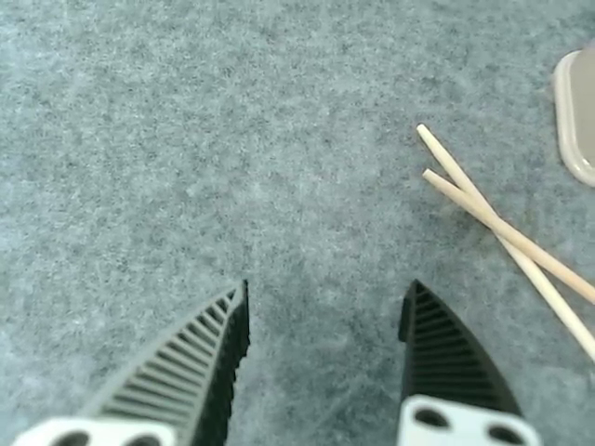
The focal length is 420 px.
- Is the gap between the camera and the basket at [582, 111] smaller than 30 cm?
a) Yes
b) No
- a)
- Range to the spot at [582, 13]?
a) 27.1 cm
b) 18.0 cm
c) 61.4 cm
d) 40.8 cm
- b)
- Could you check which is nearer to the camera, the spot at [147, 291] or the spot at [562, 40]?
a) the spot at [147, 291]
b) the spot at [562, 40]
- a)
